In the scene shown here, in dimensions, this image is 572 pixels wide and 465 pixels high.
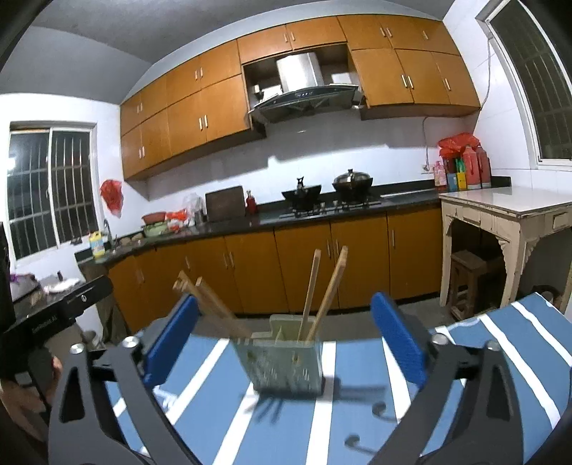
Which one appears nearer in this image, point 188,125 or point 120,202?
point 188,125

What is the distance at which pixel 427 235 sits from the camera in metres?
1.28

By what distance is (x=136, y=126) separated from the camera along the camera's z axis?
1806 mm

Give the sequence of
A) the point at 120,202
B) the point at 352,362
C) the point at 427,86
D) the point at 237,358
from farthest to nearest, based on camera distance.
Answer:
1. the point at 120,202
2. the point at 427,86
3. the point at 237,358
4. the point at 352,362

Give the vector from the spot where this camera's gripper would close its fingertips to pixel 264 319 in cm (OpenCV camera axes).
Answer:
(-17.6, 67.3, 155.6)

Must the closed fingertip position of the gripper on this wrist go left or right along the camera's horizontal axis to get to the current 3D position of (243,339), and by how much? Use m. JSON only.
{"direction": "left", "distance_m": 0.064}

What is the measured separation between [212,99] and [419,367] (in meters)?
2.05

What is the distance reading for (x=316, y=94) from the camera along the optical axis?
4.484 feet

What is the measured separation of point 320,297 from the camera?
5.116 feet

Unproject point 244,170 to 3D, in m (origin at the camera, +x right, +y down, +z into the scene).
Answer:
(-0.400, -0.602, 2.057)

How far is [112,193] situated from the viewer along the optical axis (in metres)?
1.75

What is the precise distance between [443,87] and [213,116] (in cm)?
196.9

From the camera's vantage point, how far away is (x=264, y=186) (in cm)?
204.4

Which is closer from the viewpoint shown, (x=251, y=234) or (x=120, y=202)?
(x=251, y=234)

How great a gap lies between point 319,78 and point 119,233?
2.46 meters

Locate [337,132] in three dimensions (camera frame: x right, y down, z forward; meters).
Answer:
(0.464, -0.898, 1.803)

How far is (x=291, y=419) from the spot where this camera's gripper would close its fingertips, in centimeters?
30.0

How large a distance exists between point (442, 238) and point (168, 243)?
7.131 ft

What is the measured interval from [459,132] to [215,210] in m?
2.63

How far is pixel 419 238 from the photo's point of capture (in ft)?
4.27

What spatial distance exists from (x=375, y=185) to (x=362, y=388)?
5.908 feet

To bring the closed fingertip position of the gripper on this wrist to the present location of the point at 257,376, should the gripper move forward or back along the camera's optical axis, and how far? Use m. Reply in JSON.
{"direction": "forward", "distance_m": 0.190}

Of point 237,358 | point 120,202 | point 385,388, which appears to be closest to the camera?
point 385,388

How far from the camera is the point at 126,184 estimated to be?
2.04 m

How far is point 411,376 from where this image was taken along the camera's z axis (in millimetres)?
68

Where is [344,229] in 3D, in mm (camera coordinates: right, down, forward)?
(384, -21, 1408)

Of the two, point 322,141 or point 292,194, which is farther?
point 322,141
